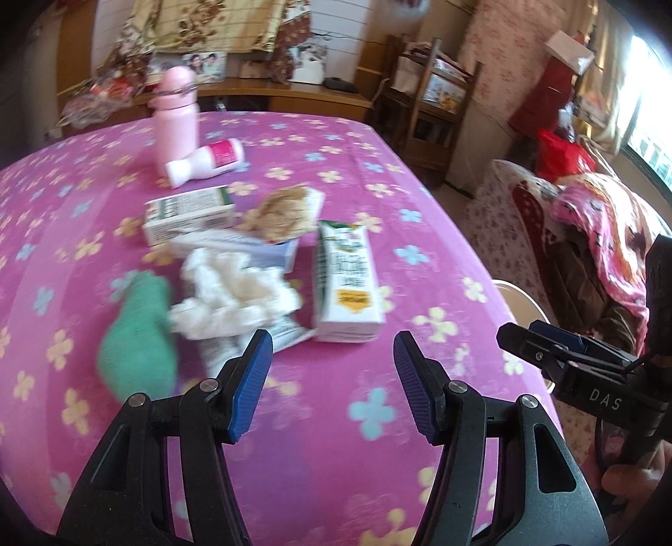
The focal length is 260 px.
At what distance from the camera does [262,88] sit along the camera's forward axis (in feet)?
3.329

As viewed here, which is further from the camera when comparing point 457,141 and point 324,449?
point 457,141

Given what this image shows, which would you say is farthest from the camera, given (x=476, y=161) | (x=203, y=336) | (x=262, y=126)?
(x=476, y=161)

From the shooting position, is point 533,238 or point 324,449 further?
point 533,238

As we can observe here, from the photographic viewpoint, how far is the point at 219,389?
0.074 metres

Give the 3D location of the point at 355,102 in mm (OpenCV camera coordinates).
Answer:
(121, -936, 1183)

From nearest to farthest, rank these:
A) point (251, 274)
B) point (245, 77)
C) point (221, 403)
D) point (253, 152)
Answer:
point (221, 403) → point (251, 274) → point (253, 152) → point (245, 77)

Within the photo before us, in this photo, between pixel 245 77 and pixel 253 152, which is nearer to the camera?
pixel 253 152

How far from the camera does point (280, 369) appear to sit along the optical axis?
0.186 meters

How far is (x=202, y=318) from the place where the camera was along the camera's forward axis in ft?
0.481

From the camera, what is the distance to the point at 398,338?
0.369ft

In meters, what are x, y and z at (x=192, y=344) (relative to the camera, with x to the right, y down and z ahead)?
(-0.111, 0.055, 0.179)

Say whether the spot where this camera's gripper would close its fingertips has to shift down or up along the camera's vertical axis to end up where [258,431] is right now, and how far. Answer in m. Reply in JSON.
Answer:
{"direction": "down", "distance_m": 0.074}

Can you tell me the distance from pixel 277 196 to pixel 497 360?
0.286m

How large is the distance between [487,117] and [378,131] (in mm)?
741

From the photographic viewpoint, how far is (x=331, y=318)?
0.599 feet

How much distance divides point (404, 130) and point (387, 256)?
1.220 m

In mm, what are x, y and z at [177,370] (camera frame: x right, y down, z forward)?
(-119, 73, 162)

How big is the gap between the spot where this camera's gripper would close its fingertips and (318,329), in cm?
5.9

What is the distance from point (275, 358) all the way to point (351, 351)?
0.207ft

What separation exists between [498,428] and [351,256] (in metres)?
0.184

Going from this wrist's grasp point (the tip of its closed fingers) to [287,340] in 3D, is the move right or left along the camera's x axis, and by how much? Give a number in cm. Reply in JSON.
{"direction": "left", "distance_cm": 3.3}

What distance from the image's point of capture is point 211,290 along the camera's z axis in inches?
6.52

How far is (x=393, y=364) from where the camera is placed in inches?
8.24

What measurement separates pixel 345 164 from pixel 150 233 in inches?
13.50

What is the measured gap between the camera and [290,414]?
16.5 centimetres

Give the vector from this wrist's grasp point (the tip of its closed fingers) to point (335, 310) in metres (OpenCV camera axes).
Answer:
(0.002, -0.009, 0.056)
